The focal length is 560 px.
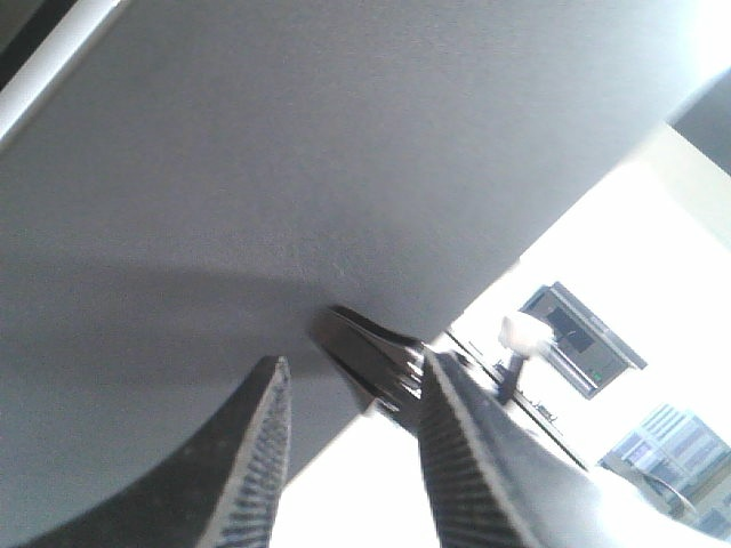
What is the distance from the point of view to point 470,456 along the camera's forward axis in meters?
0.086

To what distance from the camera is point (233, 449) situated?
0.081 metres

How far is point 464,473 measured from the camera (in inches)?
3.50

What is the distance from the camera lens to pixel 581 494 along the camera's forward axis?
0.227ft

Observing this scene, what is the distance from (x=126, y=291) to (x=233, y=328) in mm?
74

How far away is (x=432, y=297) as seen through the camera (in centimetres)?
44.6

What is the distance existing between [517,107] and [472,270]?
0.418 ft

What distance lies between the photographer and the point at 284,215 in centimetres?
32.4

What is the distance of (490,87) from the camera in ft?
1.188

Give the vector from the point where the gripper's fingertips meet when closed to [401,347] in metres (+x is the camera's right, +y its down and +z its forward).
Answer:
(0.034, 0.035, 0.269)

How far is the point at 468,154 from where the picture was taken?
1.270 feet

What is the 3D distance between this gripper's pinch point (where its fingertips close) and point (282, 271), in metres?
0.228

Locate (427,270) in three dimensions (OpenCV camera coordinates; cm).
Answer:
(5.6, 1.3, 41.9)

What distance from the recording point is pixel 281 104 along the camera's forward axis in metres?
0.285

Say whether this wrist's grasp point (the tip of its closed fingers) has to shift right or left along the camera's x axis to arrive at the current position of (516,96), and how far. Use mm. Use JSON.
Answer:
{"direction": "right", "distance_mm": 110}

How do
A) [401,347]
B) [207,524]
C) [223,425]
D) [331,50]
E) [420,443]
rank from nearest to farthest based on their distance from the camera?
[207,524]
[223,425]
[420,443]
[331,50]
[401,347]

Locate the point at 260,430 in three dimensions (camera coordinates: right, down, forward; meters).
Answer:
(-0.014, 0.028, 0.090)

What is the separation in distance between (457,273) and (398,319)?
0.061m

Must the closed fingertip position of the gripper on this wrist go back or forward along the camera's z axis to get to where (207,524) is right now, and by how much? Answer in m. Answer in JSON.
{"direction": "back", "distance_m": 0.058}

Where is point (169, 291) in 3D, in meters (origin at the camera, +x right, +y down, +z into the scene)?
(-0.099, 0.021, 0.309)

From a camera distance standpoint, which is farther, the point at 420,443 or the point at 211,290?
the point at 211,290

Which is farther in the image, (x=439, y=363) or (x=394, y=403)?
(x=394, y=403)

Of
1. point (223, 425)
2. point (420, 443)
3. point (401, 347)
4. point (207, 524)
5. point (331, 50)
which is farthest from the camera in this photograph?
point (401, 347)

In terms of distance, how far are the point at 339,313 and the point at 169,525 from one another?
367mm

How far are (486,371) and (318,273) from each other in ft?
0.527

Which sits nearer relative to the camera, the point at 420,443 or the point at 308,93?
the point at 420,443

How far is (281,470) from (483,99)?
0.302m
